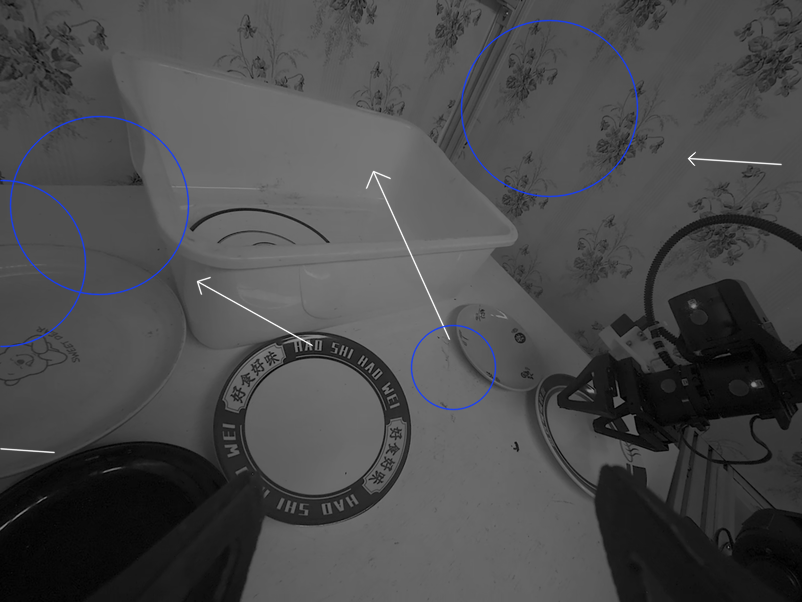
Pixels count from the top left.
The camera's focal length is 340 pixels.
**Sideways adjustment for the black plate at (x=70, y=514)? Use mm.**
left by 231mm

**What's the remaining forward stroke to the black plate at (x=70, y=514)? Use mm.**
79mm

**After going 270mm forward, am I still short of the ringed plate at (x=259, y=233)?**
yes

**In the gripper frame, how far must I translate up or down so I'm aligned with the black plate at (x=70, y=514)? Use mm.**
down by 131mm

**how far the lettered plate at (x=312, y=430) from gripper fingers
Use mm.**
272mm

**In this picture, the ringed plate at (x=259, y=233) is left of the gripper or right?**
left

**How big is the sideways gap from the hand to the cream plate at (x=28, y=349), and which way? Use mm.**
left by 318mm

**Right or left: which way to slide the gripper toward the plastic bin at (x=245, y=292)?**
left

